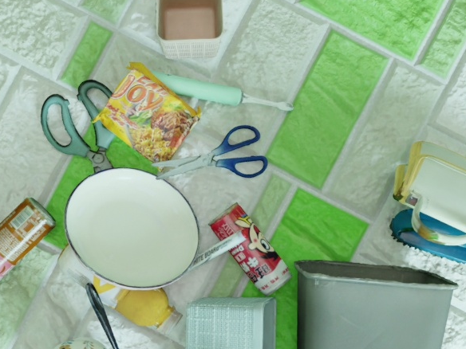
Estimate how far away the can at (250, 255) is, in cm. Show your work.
Edges: (222, 213), (280, 287)
Physical span across the line of sight ≈ 13.4 cm
Span in the image = √((280 - 222)² + (287 - 213)²) = 94 px
Focal length ≈ 730 px
Depth = focal length · physical span / span in the image = 730 · 13.4 / 94 = 104.1 cm
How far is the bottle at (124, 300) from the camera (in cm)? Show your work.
Edges: (58, 264), (183, 321)
Physical span across the line of sight ≈ 19.3 cm
Span in the image = √((183 - 58)² + (321 - 264)²) = 137 px
Depth = focal length · physical span / span in the image = 730 · 19.3 / 137 = 102.8 cm
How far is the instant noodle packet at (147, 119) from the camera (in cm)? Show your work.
Edges: (114, 90), (184, 139)
Physical span across the line of sight ≈ 12.1 cm
Span in the image = √((184 - 114)² + (139 - 90)²) = 85 px
Depth = focal length · physical span / span in the image = 730 · 12.1 / 85 = 103.9 cm
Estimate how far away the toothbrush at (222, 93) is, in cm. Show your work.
Edges: (159, 81), (292, 108)
Physical span across the line of sight ≈ 19.6 cm
Span in the image = √((292 - 159)² + (108 - 81)²) = 136 px
Depth = focal length · physical span / span in the image = 730 · 19.6 / 136 = 105.2 cm
